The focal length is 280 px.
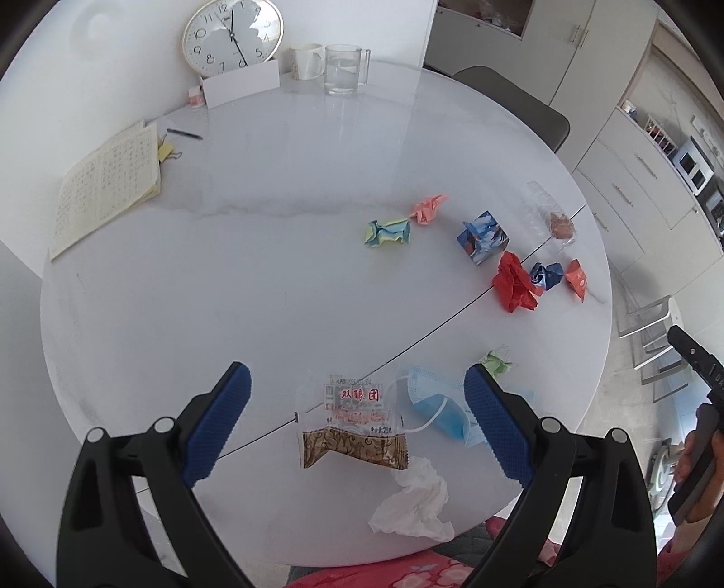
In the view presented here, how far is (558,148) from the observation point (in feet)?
1.849

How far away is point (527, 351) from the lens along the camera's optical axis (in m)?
0.305

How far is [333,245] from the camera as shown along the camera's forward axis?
0.344 meters

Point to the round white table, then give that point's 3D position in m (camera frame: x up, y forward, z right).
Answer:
(226,294), at (0.001, 0.302, -0.156)

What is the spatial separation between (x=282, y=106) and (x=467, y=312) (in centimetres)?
56.7

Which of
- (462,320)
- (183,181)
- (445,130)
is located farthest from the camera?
(445,130)

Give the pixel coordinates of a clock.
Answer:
(232, 33)

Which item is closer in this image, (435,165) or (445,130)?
(435,165)

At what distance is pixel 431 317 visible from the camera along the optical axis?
1.028ft

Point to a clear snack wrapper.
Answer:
(353, 420)

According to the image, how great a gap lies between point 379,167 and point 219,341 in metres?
0.351

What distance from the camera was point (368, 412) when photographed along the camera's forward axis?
0.221 m

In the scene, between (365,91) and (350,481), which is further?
(365,91)

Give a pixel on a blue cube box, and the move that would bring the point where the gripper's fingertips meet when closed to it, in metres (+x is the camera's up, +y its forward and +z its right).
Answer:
(483, 238), offset (0.112, 0.207, 0.168)

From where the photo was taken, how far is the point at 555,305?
339mm

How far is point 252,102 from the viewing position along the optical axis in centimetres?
50.4

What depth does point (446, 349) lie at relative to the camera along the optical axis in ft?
0.976

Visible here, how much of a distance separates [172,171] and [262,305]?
1.137ft

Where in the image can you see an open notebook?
(106, 185)

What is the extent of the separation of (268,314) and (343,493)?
0.680 ft

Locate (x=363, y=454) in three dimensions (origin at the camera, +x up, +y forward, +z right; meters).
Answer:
(-0.131, 0.202, 0.005)

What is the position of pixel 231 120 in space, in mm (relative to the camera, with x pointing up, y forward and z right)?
(378, 466, -271)

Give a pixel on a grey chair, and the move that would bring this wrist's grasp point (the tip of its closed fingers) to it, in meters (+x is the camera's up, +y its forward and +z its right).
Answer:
[511, 102], offset (0.655, 0.493, 0.494)
